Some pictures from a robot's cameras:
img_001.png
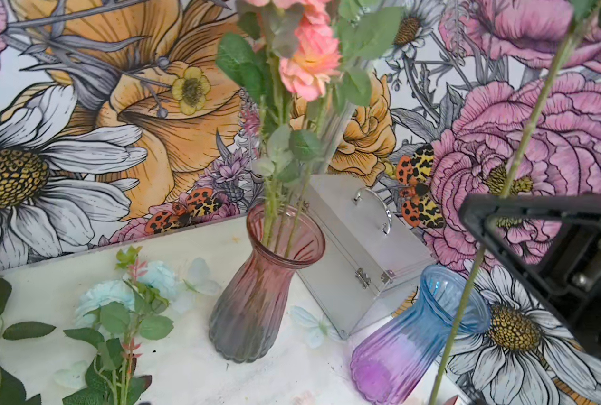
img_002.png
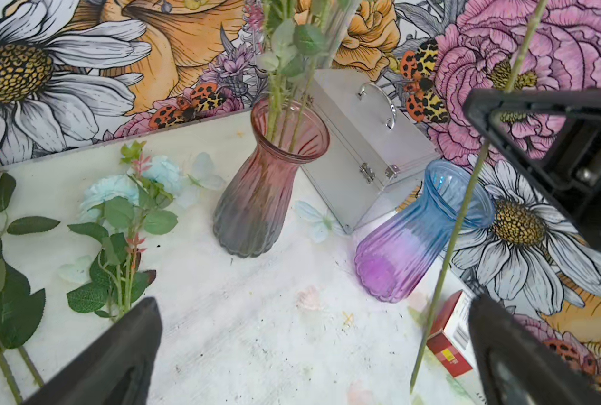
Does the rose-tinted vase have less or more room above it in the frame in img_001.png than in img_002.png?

More

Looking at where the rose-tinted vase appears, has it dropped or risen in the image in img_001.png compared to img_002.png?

Dropped

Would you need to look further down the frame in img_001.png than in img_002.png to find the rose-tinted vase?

Yes

